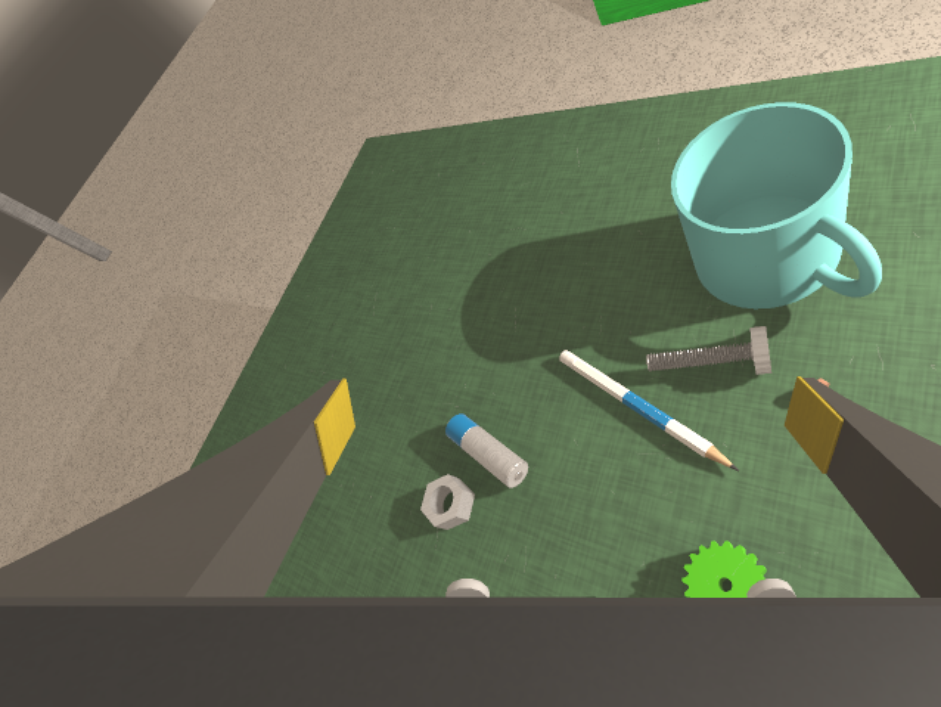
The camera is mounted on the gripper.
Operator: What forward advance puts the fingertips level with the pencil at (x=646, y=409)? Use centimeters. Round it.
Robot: Approx. 17 cm.
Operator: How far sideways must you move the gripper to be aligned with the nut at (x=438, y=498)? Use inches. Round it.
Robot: My estimate is 3 in to the left.
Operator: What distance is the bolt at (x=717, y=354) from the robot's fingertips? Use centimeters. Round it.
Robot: Estimated at 22 cm.
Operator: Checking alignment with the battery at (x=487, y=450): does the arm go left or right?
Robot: Should be left.
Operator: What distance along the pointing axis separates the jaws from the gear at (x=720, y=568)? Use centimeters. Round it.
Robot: Looks like 8 cm.
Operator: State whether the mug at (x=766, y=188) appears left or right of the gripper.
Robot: I'd say right.
